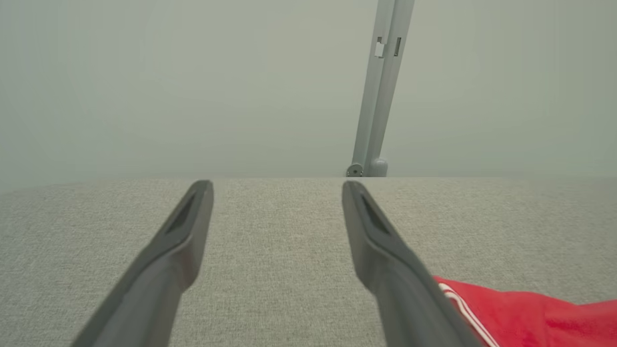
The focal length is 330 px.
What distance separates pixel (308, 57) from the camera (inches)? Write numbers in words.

Twenty-four inches

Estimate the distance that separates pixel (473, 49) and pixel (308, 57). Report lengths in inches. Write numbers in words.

Thirteen inches

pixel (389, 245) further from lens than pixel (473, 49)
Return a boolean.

False

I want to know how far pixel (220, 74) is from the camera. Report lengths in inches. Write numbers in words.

Twenty-four inches

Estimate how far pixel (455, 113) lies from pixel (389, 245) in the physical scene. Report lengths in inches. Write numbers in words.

Twenty-nine inches

